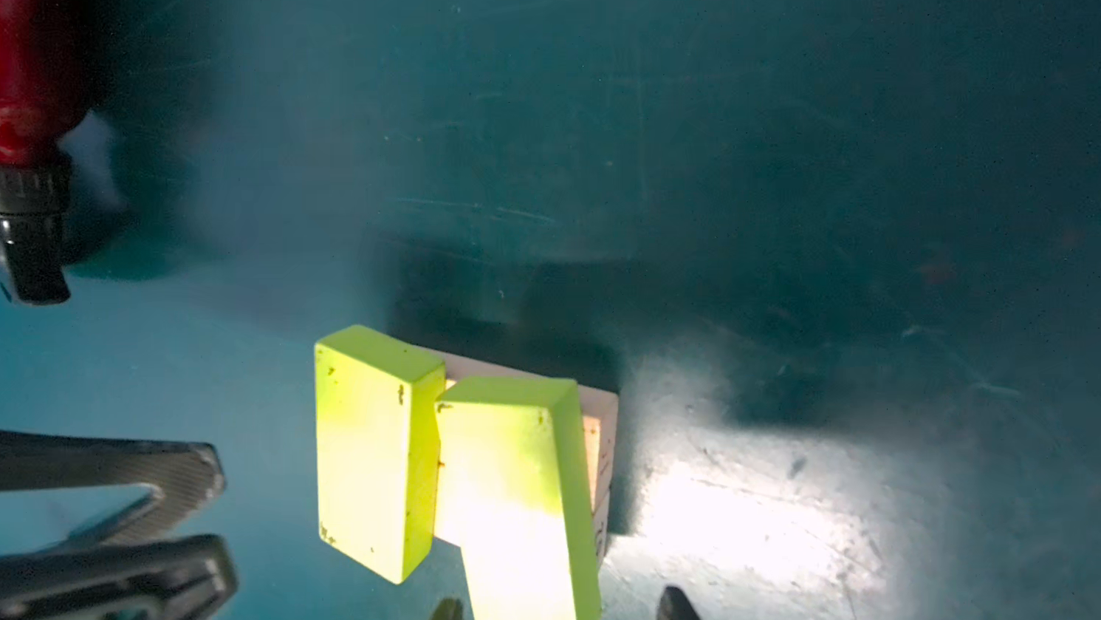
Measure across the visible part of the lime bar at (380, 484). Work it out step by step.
Physical size ≈ 6.0 cm
Edges: (380, 333), (380, 575)
Apparent size = 575 - 333 = 242 px
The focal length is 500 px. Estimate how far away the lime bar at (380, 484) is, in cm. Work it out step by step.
Distance = focal length · physical size / apparent size = 500 · 6.0 / 242 = 12.4 cm
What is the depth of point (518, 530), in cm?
10.9
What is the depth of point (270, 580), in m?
0.23
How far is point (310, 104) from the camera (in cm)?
13.9
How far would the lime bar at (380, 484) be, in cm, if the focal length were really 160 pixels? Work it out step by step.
Distance = focal length · physical size / apparent size = 160 · 6.0 / 242 = 4.0 cm
